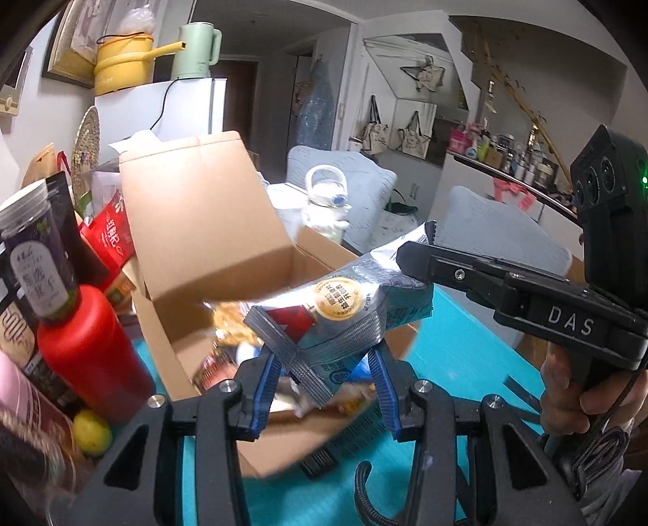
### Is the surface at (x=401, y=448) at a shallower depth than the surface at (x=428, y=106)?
yes

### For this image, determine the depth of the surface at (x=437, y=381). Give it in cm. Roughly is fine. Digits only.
31

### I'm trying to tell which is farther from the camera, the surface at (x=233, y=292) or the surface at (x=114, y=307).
surface at (x=233, y=292)

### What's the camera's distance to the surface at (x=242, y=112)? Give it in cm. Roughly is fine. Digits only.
299

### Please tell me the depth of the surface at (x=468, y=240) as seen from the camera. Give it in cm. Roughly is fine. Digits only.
65

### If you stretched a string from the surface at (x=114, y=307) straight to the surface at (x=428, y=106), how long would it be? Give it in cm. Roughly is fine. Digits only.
290

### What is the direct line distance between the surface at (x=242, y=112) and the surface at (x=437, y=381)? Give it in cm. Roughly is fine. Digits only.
394

